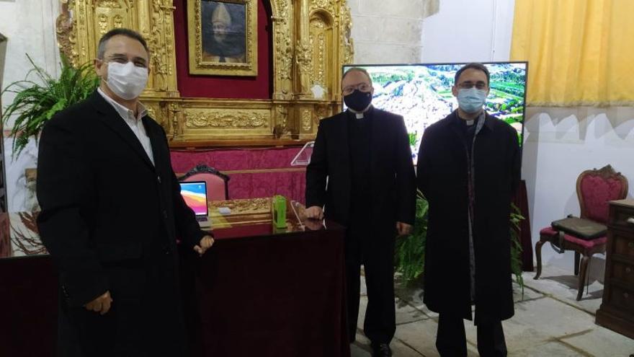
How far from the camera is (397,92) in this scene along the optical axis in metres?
5.06

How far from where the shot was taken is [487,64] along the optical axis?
4293mm

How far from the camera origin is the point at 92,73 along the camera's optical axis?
12.2 ft

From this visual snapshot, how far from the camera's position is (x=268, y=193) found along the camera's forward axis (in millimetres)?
4941

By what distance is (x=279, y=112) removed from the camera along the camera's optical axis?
5527 millimetres

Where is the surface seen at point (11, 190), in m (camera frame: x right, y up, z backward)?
(-2.93, -0.11, -4.55)

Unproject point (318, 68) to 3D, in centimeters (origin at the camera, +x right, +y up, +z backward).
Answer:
(2, 130, -559)

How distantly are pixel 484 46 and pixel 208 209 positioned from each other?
388cm

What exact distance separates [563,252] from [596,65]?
1.54 metres

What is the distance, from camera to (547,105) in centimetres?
428

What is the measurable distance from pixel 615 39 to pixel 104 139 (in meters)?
3.88

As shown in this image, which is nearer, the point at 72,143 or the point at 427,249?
the point at 72,143

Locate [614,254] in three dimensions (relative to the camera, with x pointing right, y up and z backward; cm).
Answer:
(191, -49, -305)

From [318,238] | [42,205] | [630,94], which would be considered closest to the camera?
[42,205]

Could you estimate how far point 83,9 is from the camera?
4586 millimetres

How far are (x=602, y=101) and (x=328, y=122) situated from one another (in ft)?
8.54

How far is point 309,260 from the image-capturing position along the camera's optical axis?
6.93 ft

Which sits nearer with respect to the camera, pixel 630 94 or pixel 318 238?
pixel 318 238

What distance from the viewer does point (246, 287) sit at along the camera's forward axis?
6.66ft

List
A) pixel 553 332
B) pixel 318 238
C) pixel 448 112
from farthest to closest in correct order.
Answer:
pixel 448 112 > pixel 553 332 > pixel 318 238

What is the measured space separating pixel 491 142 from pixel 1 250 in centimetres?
212

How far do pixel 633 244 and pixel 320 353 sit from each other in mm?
2122

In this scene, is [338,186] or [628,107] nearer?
[338,186]
